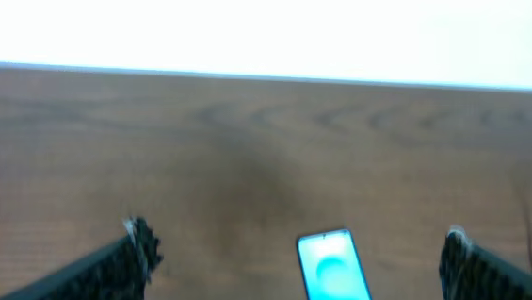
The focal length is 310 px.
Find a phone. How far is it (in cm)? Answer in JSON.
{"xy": [332, 274], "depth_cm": 36.9}
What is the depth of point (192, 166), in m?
0.433
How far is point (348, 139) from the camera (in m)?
0.510
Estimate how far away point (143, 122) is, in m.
0.462
